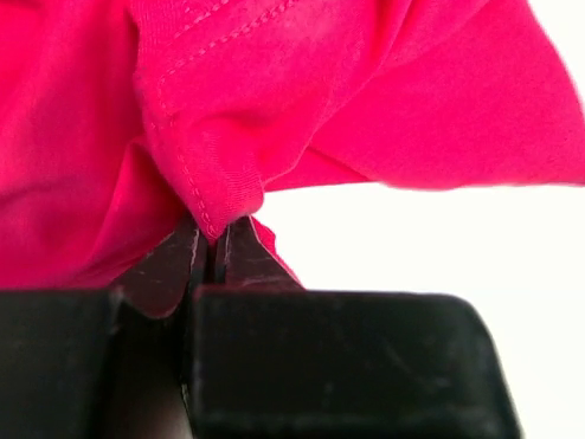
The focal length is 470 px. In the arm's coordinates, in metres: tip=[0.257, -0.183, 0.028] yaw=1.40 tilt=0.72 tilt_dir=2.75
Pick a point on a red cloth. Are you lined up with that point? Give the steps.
Red cloth: at (105, 49)
Going straight down, the gripper lands at: (218, 207)
Gap right in the picture ≈ -0.034 m
Gap up in the picture ≈ 0.051 m
Picture right, in the arm's axes = (cos(yaw), sin(yaw)) = (cos(1.40), sin(1.40)) = (0.170, 0.985)
Picture up, in the arm's axes = (-sin(yaw), cos(yaw)) = (-0.985, 0.170)
Move = gap right * picture right + gap up * picture up = -0.034 * (0.170, 0.985) + 0.051 * (-0.985, 0.170) = (-0.056, -0.025) m
Target = tip + move = (0.257, -0.183) + (-0.056, -0.025) = (0.201, -0.208) m
Length of the move = sqrt((-0.056)^2 + (-0.025)^2) = 0.061 m
Lined up (within 0.02 m)? 0.061 >= 0.02, so no
